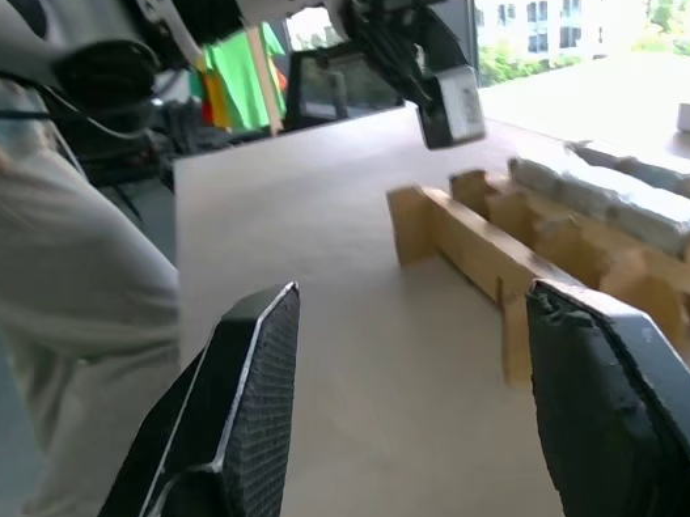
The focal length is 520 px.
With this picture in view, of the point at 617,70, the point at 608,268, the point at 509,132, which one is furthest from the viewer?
the point at 617,70

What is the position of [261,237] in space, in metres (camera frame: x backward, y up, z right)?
(-0.426, 0.017, -0.068)

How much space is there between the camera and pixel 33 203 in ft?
2.073

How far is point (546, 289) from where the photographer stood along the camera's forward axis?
94 mm

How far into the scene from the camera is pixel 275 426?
79 millimetres

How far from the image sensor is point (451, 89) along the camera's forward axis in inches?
12.61

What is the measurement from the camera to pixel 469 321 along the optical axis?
27.9cm

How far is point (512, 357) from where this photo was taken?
0.724ft

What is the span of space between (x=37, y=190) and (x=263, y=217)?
0.347 metres

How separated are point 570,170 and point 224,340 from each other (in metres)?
0.279

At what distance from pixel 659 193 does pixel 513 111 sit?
0.403 meters

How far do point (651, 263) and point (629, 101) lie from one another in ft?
1.455

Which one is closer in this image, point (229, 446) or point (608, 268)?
point (229, 446)

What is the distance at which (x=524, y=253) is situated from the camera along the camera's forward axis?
25.7 centimetres

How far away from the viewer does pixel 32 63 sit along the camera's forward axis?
1.135 feet

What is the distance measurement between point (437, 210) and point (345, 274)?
76 mm

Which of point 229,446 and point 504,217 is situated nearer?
point 229,446

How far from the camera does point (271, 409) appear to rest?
0.253 ft

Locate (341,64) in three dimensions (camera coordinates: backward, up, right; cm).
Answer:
(-35.1, 13.1, -0.2)

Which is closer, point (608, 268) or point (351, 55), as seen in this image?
point (608, 268)

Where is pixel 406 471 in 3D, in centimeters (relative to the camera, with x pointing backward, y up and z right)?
(-19.5, -8.1, 2.3)

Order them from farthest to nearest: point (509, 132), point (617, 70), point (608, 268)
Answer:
point (617, 70)
point (509, 132)
point (608, 268)

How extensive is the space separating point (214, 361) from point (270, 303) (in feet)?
0.054
